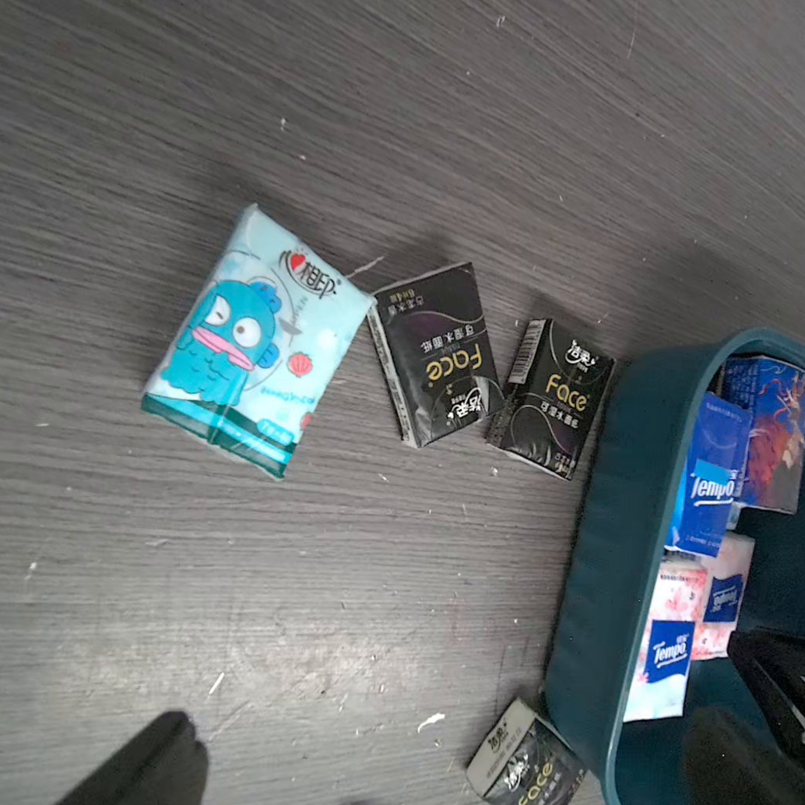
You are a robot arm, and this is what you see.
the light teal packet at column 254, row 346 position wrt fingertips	2 inches left; 1 inch up; 4 inches forward
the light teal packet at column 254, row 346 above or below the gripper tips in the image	above
